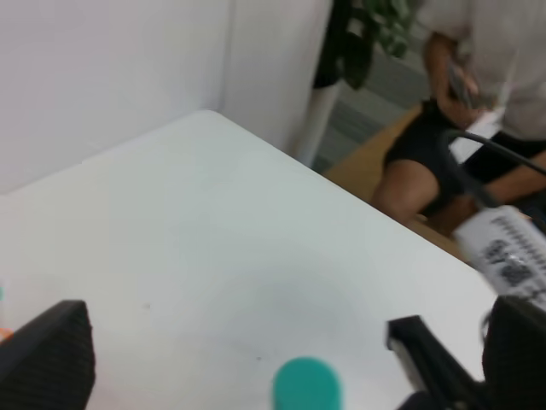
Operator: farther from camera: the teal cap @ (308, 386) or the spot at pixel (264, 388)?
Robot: the spot at pixel (264, 388)
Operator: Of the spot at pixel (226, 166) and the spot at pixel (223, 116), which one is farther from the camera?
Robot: the spot at pixel (223, 116)
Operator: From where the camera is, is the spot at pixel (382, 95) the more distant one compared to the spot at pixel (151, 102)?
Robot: yes
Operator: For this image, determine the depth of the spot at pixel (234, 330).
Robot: about 20.2 inches
